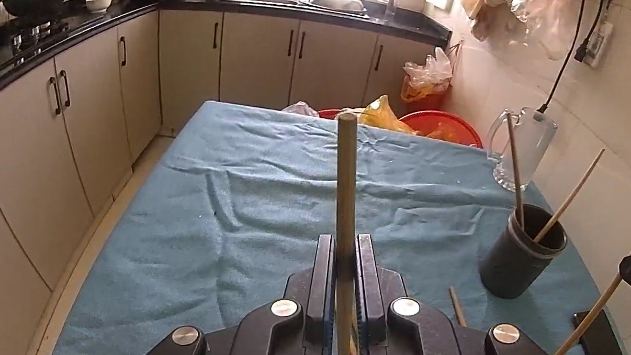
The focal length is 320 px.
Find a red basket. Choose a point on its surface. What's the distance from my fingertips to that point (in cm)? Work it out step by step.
Where the fingertips would meet: at (344, 244), depth ≈ 13.1 cm
Red basket: at (424, 122), depth ≈ 106.9 cm
Ahead = object depth - fingertip depth = 106.9 - 13.1 = 93.8 cm
Right of the fingertips ≈ 27.1 cm
Down from the fingertips ≈ -16.4 cm
Distance = √(ahead² + right² + down²) = √(93.8² + 27.1² + (-16.4)²) = 99.0 cm
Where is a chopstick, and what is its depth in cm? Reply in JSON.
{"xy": [593, 165], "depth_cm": 32.8}
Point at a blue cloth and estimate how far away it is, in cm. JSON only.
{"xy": [232, 212], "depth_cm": 38.4}
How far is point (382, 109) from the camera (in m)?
0.922
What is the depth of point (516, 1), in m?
0.653
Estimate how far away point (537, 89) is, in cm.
77.4
